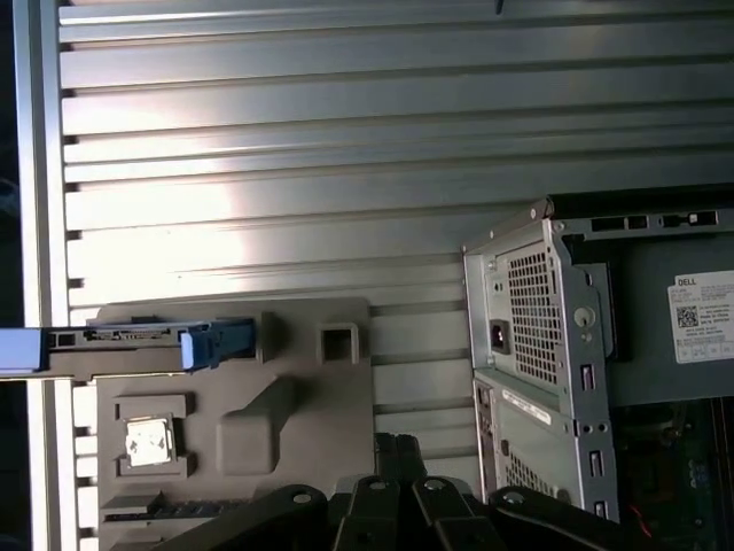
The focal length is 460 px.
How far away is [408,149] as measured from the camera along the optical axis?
381mm

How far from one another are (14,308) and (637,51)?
1.906 feet

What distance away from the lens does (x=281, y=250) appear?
14.71 inches

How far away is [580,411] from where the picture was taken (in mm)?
200

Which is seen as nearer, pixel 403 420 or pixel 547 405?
pixel 547 405

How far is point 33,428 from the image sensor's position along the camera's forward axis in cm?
35.9

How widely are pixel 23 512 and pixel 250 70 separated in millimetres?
427

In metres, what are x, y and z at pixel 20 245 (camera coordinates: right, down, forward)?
(-0.299, -0.032, 0.386)

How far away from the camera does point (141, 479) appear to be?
34.5 centimetres

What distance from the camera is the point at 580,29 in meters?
0.391

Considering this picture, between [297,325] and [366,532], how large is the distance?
28.4 cm

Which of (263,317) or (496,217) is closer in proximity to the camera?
(263,317)

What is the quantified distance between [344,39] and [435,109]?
98 mm

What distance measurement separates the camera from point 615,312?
0.675 feet

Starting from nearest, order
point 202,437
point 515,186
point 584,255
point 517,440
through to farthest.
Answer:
point 584,255
point 517,440
point 202,437
point 515,186

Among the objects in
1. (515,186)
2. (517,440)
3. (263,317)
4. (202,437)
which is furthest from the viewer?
(515,186)

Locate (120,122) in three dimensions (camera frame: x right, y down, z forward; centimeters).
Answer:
(-20.6, -13.3, 37.5)

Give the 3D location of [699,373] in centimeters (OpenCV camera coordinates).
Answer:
(16.1, 4.5, 21.7)

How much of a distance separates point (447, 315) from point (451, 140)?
147 millimetres

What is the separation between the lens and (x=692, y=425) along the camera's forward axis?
35.6 cm

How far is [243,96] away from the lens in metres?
0.379

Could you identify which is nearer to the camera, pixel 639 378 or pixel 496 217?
pixel 639 378

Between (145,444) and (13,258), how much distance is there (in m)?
0.201
